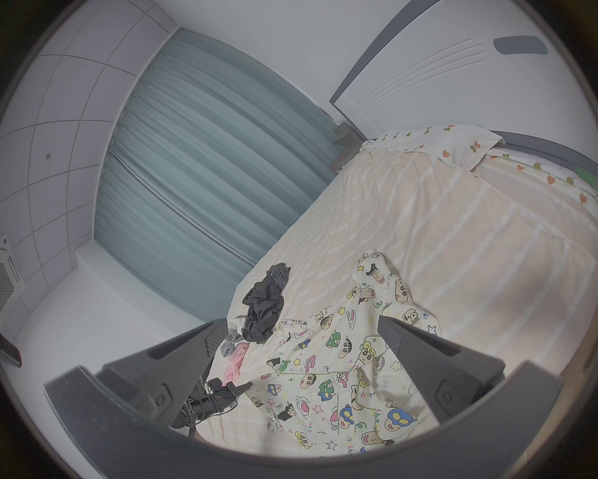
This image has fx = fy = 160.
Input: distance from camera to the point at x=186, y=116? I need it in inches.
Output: 44.6 inches.
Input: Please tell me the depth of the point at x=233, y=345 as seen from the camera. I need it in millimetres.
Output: 696 millimetres.
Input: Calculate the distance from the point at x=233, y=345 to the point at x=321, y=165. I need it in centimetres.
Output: 161.9 centimetres.
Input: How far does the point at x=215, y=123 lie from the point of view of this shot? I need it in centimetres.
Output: 121.3 centimetres.
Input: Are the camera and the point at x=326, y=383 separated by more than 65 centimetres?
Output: No.
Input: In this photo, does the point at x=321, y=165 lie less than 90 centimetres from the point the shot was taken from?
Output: No.
